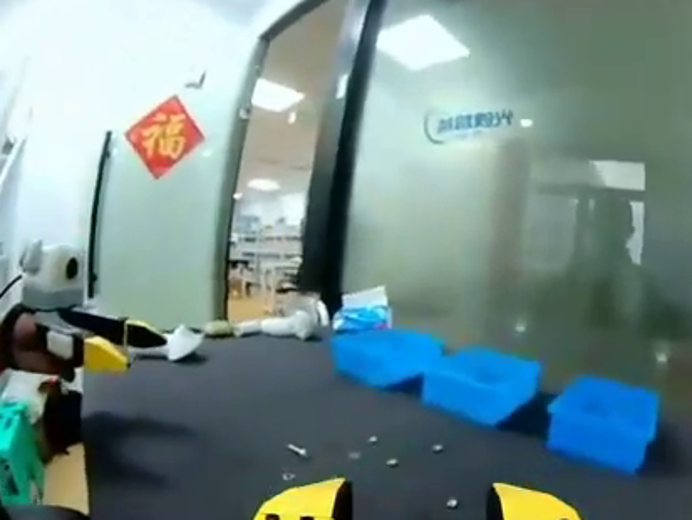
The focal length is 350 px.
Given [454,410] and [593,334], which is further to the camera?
[593,334]

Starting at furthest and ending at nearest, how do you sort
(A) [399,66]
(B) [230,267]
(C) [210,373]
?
(B) [230,267] → (A) [399,66] → (C) [210,373]

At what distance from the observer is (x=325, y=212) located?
1.051 m

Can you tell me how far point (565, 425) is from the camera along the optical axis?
282 millimetres

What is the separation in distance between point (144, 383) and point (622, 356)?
766 millimetres

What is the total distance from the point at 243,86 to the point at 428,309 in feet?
5.567

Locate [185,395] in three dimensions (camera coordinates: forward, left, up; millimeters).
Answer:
(404, 217, -161)

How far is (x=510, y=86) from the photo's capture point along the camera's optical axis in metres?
0.676

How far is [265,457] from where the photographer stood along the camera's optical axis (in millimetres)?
284

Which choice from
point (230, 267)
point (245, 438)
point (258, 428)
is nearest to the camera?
point (245, 438)

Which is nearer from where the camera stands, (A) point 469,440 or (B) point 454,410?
(A) point 469,440

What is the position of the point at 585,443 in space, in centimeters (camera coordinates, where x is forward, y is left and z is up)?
(26.1, -23.6, -18.1)

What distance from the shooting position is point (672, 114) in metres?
0.401

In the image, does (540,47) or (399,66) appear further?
(399,66)

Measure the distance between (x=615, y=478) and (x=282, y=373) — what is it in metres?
0.471

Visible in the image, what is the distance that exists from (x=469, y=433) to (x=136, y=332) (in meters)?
0.390

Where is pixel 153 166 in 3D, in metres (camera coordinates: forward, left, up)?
(1.583, 0.995, 0.499)

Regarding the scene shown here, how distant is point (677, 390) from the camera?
0.368 metres

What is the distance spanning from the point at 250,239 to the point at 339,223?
931mm

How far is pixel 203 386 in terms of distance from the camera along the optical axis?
437 millimetres

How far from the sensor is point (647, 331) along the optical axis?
431 mm

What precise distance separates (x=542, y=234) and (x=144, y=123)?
182.3 centimetres

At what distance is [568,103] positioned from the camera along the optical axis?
0.569 metres
